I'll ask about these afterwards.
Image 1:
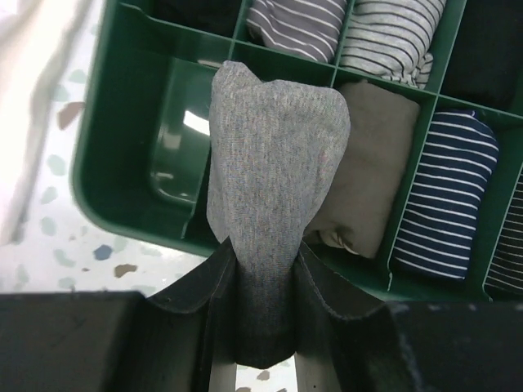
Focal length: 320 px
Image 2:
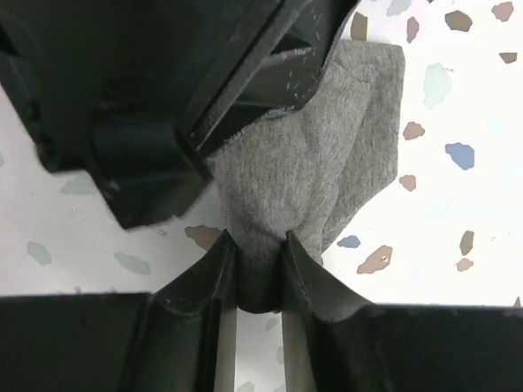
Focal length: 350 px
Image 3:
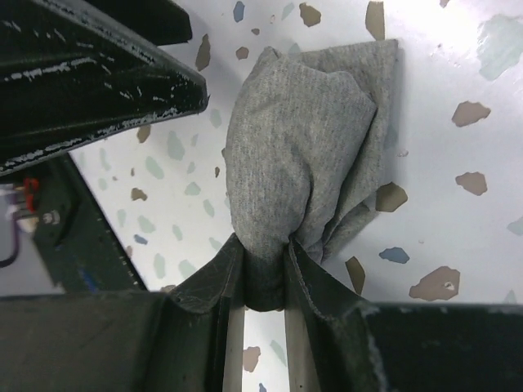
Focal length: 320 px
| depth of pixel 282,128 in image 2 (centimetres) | 12.1 |
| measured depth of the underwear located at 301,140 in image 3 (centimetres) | 12.0 |
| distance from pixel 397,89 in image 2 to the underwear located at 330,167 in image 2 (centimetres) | 5.1 |
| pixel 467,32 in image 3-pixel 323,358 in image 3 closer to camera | pixel 323,358 in image 3 |
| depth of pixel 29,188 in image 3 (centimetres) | 31.1 |
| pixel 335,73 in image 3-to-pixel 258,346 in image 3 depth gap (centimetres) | 6.5 |
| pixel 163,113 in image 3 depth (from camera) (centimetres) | 10.8 |
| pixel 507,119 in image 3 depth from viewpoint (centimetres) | 10.6 |
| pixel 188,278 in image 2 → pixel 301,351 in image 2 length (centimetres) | 3.4 |
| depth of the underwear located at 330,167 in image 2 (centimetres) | 13.3 |
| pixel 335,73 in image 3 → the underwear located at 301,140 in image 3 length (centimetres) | 2.8 |
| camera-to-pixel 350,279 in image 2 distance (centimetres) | 17.4 |
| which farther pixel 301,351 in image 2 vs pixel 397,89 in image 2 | pixel 397,89 in image 2 |
